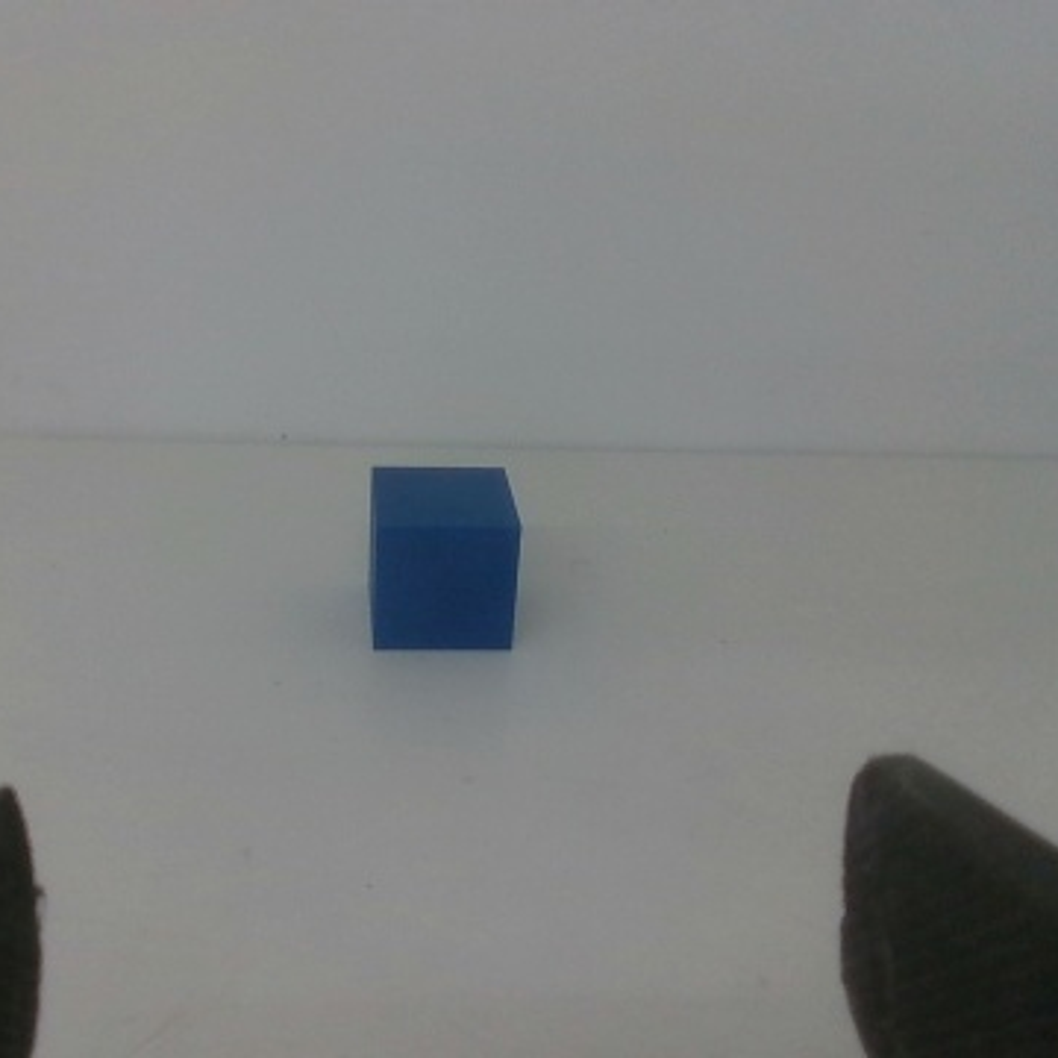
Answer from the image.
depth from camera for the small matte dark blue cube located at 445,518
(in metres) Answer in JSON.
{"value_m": 0.471}
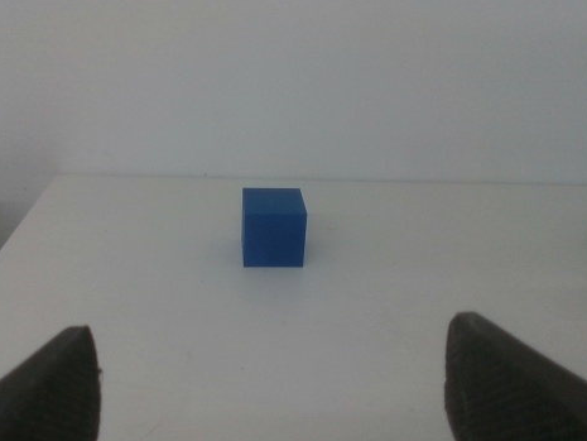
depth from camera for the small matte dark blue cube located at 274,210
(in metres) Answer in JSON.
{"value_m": 0.471}
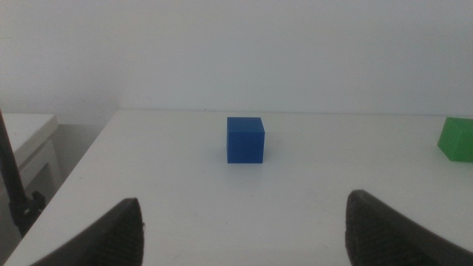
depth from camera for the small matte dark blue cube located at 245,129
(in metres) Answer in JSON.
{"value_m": 0.474}
